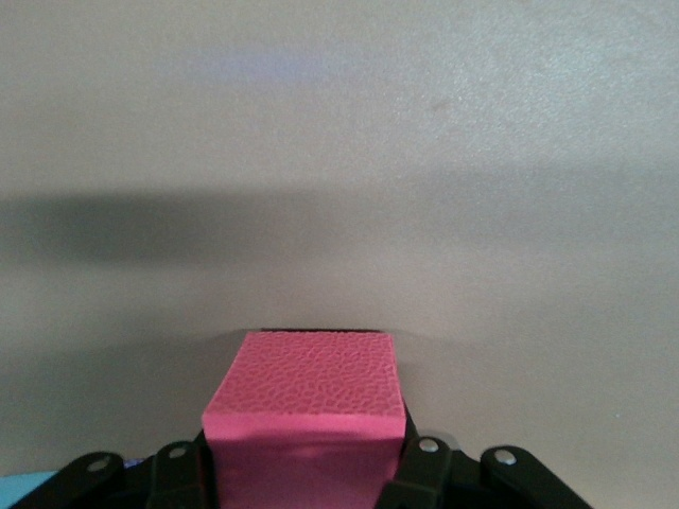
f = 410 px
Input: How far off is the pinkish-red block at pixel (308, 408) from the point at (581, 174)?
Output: Straight line: 0.135m.
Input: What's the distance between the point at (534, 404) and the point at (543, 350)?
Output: That's roughly 0.027m.
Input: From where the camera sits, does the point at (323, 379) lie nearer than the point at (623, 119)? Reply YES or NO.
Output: YES.
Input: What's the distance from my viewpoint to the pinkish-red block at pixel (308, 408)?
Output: That's 0.111m.
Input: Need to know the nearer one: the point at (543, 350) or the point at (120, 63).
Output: The point at (120, 63) is closest.
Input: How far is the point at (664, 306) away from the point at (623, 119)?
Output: Around 0.081m, point to point.
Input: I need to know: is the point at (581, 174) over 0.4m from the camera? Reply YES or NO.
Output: NO.
